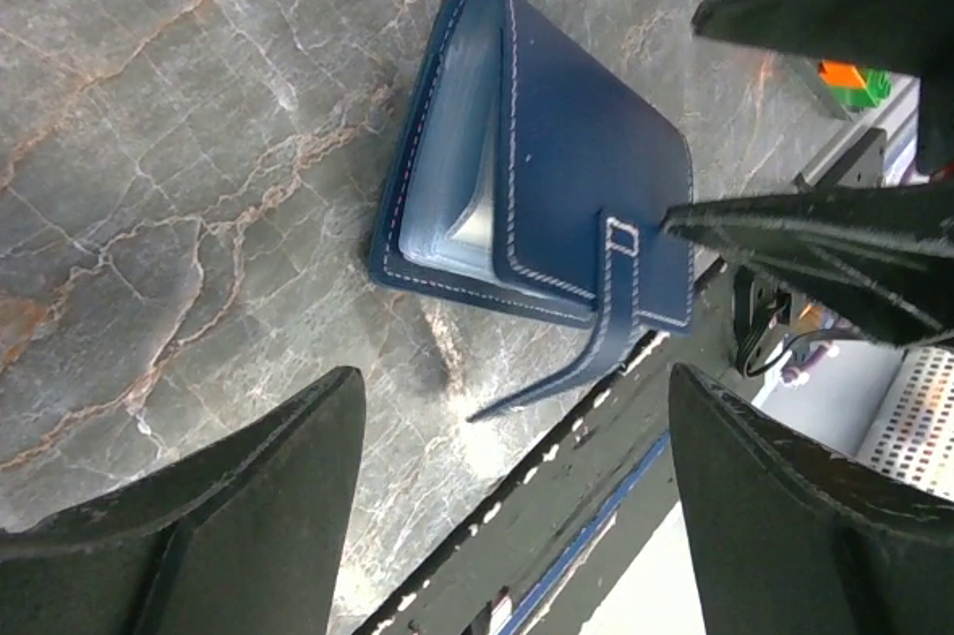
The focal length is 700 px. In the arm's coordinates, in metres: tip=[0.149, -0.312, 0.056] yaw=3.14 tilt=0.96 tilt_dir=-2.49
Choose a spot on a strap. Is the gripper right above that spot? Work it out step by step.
Strap: at (619, 284)
Going straight down, the gripper lands at: (369, 323)
Error right in the picture ~ 0.050 m
Error up in the picture ~ 0.007 m
Picture right, in the arm's axes = (cos(yaw), sin(yaw)) = (cos(3.14), sin(3.14)) = (-1.000, 0.002)
Picture up, in the arm's axes = (-sin(yaw), cos(yaw)) = (-0.002, -1.000)
Move = error right * picture right + error up * picture up = 0.050 * (-1.000, 0.002) + 0.007 * (-0.002, -1.000) = (-0.050, -0.007) m
Goal = tip + move = (0.149, -0.312) + (-0.050, -0.007) = (0.099, -0.319) m
Distance to move = sqrt((-0.050)**2 + (-0.007)**2) = 0.050 m
Lined up (within 0.02 m)? 0.050 >= 0.02, so no
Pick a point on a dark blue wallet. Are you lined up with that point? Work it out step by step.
Dark blue wallet: at (543, 167)
Going straight down, the gripper lands at: (369, 323)
Error right in the picture ~ 0.030 m
Error up in the picture ~ 0.040 m
Picture right, in the arm's axes = (cos(yaw), sin(yaw)) = (cos(3.14), sin(3.14)) = (-1.000, 0.002)
Picture up, in the arm's axes = (-sin(yaw), cos(yaw)) = (-0.002, -1.000)
Move = error right * picture right + error up * picture up = 0.030 * (-1.000, 0.002) + 0.040 * (-0.002, -1.000) = (-0.030, -0.040) m
Goal = tip + move = (0.149, -0.312) + (-0.030, -0.040) = (0.119, -0.352) m
Distance to move = sqrt((-0.030)**2 + (-0.040)**2) = 0.050 m
Lined up (within 0.02 m)? 0.050 >= 0.02, so no
